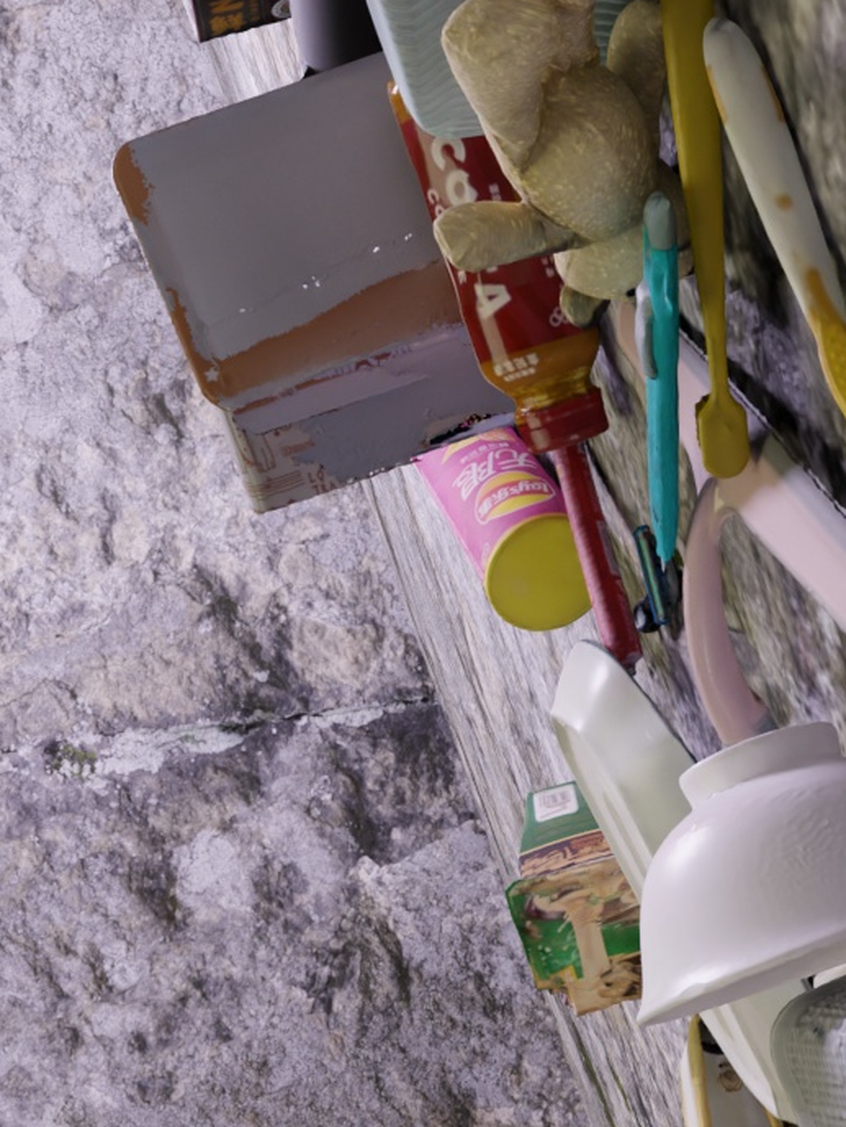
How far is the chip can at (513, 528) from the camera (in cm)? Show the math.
Edge pixels: (465, 436), (567, 626)
Real span parallel to the image plane ≈ 13.1 cm
Span in the image = √((567 − 465)² + (626 − 436)²) = 216 px
Focal length ≈ 1500 px
Distance = focal length × real span ÷ span in the image = 1500 × 13.1 ÷ 216 = 91.0 cm
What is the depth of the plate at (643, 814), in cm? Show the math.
Edge pixels: (560, 673), (792, 1116)
Real span parallel to the image plane ≈ 24.0 cm
Span in the image = √((792 − 560)² + (1116 − 673)²) = 500 px
Distance = focal length × real span ÷ span in the image = 1500 × 24.0 ÷ 500 = 72.0 cm
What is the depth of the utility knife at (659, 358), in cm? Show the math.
Edge pixels: (661, 193), (659, 562)
Real span parallel to the image plane ≈ 11.8 cm
Span in the image = √((661 − 659)² + (562 − 193)²) = 369 px
Distance = focal length × real span ÷ span in the image = 1500 × 11.8 ÷ 369 = 48.0 cm
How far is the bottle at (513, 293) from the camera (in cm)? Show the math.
Edge pixels: (391, 93), (587, 440)
Real span parallel to the image plane ≈ 17.7 cm
Span in the image = √((587 − 391)² + (440 − 93)²) = 399 px
Distance = focal length × real span ÷ span in the image = 1500 × 17.7 ÷ 399 = 66.5 cm
